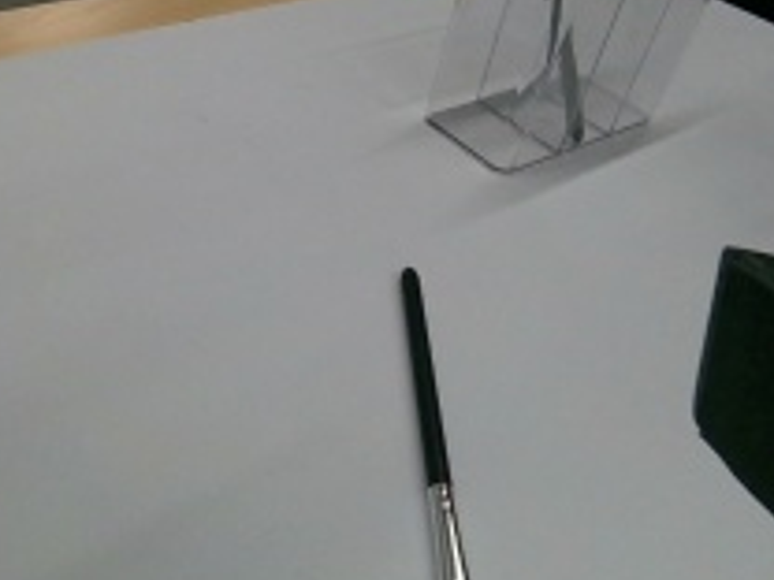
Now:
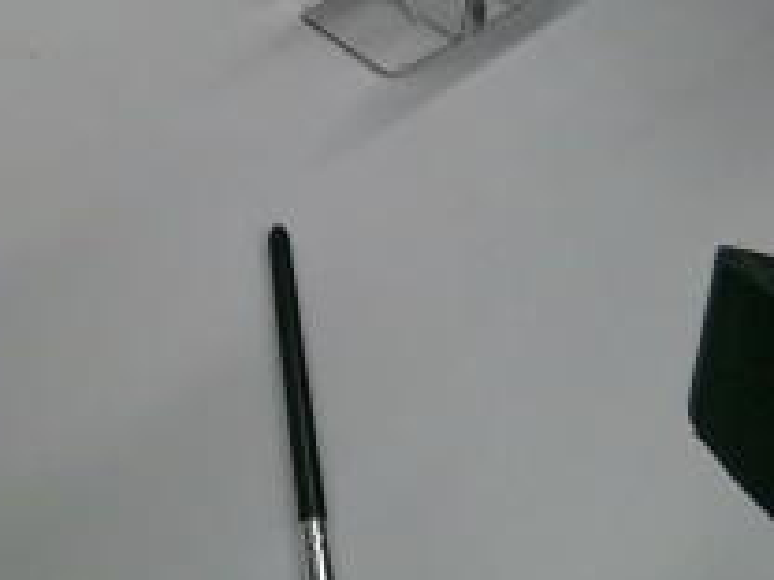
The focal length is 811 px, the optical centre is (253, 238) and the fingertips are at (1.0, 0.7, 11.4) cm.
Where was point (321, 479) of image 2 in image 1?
[447, 457]
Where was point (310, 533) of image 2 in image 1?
[439, 494]
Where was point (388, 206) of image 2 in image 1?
[502, 269]
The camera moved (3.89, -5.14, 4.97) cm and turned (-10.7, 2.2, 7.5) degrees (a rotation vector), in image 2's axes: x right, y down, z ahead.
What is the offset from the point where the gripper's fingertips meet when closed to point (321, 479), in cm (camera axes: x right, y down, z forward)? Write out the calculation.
Same point in image 1: (447, 457)
Lens distortion: small
Corrected for the turn = (447, 457) rotated by (10.7, -2.2, -7.5) degrees = (425, 276)
Disparity in y = 276 - 479 = -203 px
Pixels from centre = 276 - 238 = 38 px
Depth = (focal length · move down - pixels from centre · move ahead) / disparity = (811 · (-5.14) - 38 · 4.97) / (-203) = (-4168.54 - 188.86) / (-203) = -4357.4 / (-203) = 21.5 cm
Right of the camera = (x - centre x) · depth / focal length = (321 - 253) · 21.5 / 811 = 1.8 cm
Down from the camera = (y - centre y) · depth / focal length = (479 - 238) · 21.5 / 811 = 6.4 cm
From the fingertips = (right, down, depth) - fingertips = (1.8, 6.4, 21.5) - (1.0, 0.7, 11.4) = (0.8, 5.7, 10.1) cm
If I closed now, would that point be between the fingertips? no
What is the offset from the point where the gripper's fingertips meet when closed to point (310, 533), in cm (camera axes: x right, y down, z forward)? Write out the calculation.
Same point in image 1: (439, 494)
Lens distortion: small
Corrected for the turn = (439, 494) rotated by (10.7, -2.2, -7.5) degrees = (421, 311)
Disparity in y = 311 - 533 = -222 px
Pixels from centre = 311 - 238 = 73 px
Depth = (focal length · move down - pixels from centre · move ahead) / disparity = (811 · (-5.14) - 73 · 4.97) / (-222) = (-4168.54 - 362.81) / (-222) = -4531.35 / (-222) = 20.4 cm
Right of the camera = (x - centre x) · depth / focal length = (310 - 253) · 20.4 / 811 = 1.4 cm
Down from the camera = (y - centre y) · depth / focal length = (533 - 238) · 20.4 / 811 = 7.4 cm
From the fingertips = (right, down, depth) - fingertips = (1.4, 7.4, 20.4) - (1.0, 0.7, 11.4) = (0.4, 6.7, 9.0) cm
If I closed now, would that point be between the fingertips? no
